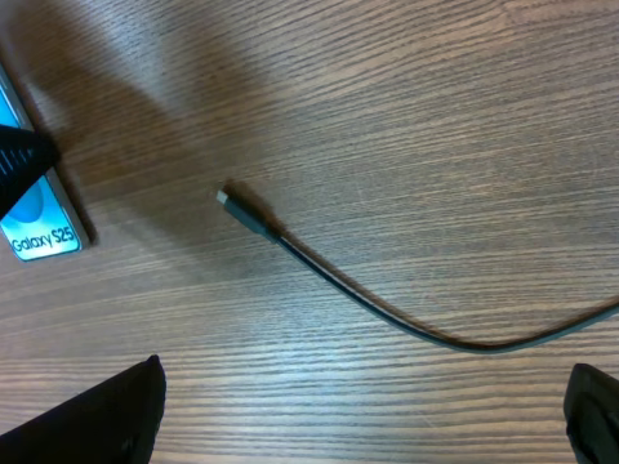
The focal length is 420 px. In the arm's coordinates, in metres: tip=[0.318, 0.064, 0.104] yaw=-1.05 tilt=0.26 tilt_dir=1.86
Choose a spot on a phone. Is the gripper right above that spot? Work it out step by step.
Phone: at (40, 226)
Spot straight below the gripper: (428, 219)
Gap right in the picture ~ -0.243 m
Gap up in the picture ~ -0.027 m
Picture right, in the arm's axes = (cos(yaw), sin(yaw)) = (cos(-1.05), sin(-1.05)) = (0.498, -0.867)
Picture up, in the arm's axes = (-sin(yaw), cos(yaw)) = (0.867, 0.498)
Move = gap right * picture right + gap up * picture up = -0.243 * (0.498, -0.867) + (-0.027) * (0.867, 0.498) = (-0.144, 0.197) m
Target = tip + move = (0.318, 0.064) + (-0.144, 0.197) = (0.174, 0.261) m
Distance to move = sqrt((-0.144)**2 + 0.197**2) = 0.244 m
Lined up (within 0.02 m)? 0.244 >= 0.02, so no
